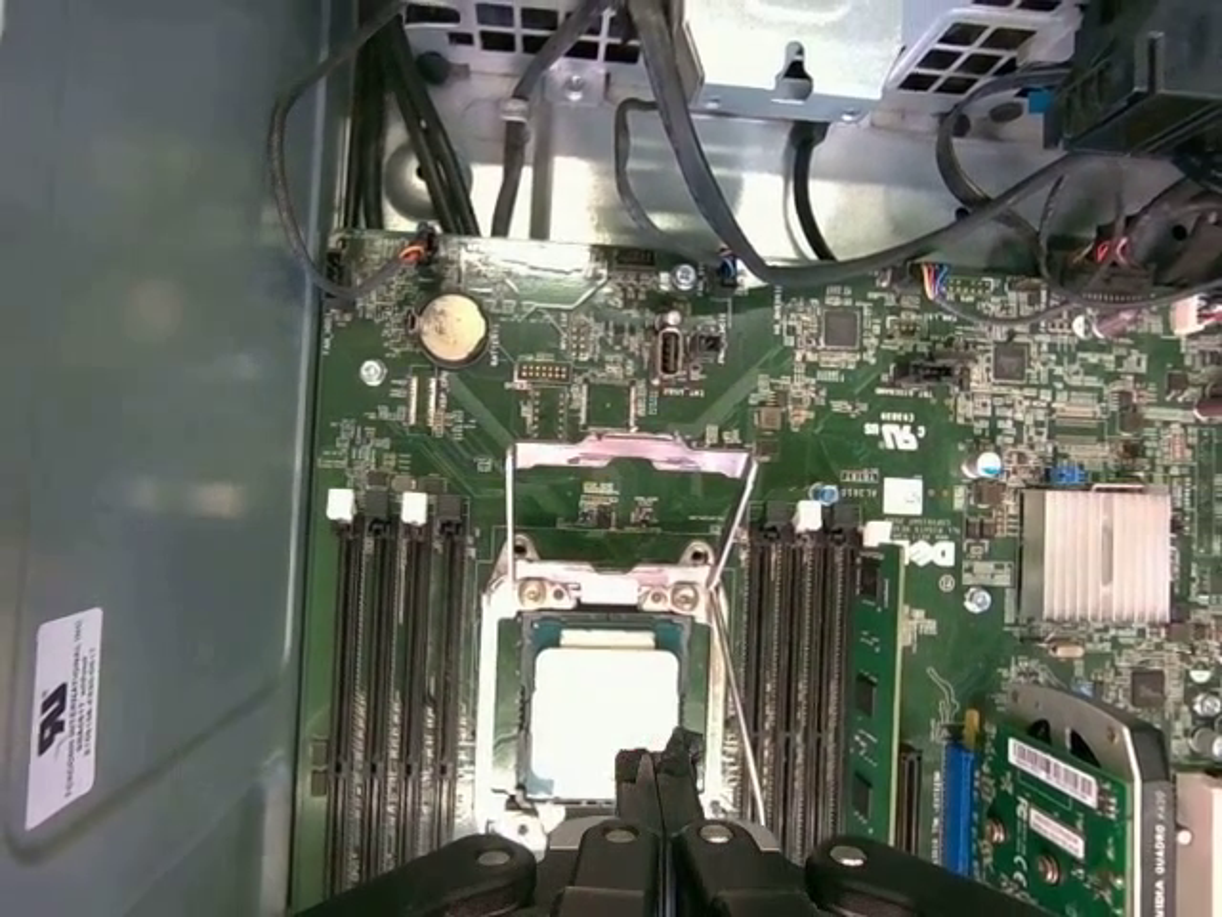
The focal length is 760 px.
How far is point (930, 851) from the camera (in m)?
0.24
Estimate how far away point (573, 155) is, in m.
0.25
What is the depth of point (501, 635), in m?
0.23
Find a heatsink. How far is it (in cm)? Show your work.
Pixel: (1096, 545)
Edge pixels: (1022, 556), (1169, 556)
Size in pixels = 1169 − 1022 = 147 px
Real size ≈ 4.7 cm
Distance = focal length × real size / size in pixels = 760 × 4.7 / 147 = 24.3 cm
